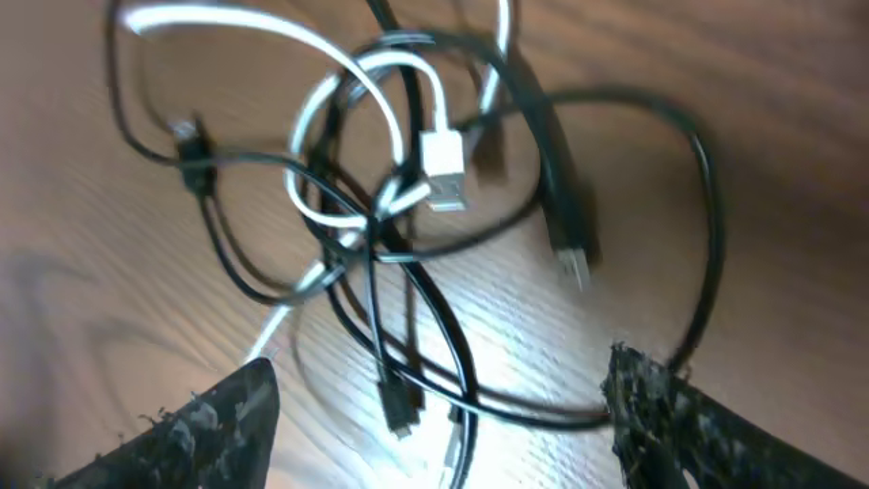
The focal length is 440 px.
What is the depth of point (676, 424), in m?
0.072
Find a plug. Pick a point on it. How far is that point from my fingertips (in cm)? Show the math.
Where the fingertips would meet: pixel (429, 404), depth ≈ 9.5 cm
Plug: pixel (441, 140), depth ≈ 15.3 cm
Ahead = object depth - fingertip depth = 15.3 - 9.5 = 5.8 cm
Right of the fingertips ≈ 0.4 cm
Down from the fingertips ≈ -7.0 cm
Straight-line distance = √(ahead² + right² + down²) = √(5.8² + 0.4² + (-7.0)²) = 9.1 cm
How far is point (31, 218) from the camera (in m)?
0.303
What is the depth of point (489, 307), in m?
0.174
